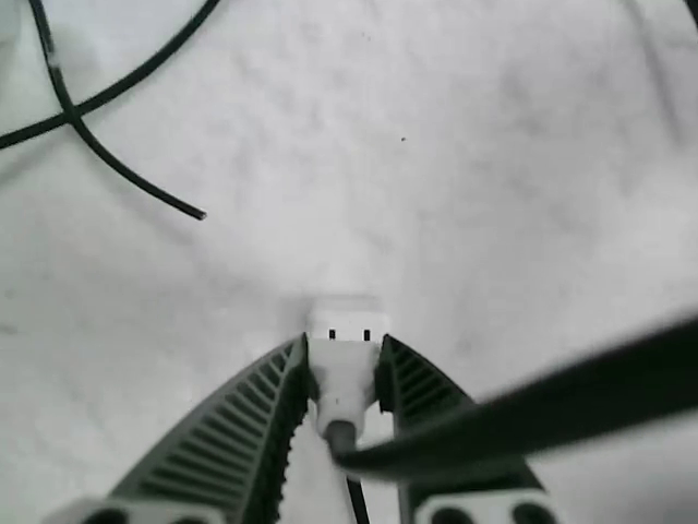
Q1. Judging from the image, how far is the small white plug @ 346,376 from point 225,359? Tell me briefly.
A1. About 0.083 m.

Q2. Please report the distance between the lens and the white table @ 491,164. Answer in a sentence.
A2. It's about 0.167 m away.

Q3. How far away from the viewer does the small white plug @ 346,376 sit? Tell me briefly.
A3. Somewhere near 0.121 m.

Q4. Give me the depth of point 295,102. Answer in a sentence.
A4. It's 0.160 m away.

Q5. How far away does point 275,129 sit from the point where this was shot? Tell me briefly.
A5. Approximately 0.163 m.

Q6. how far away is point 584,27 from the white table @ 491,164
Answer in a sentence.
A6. That's roughly 0.050 m.

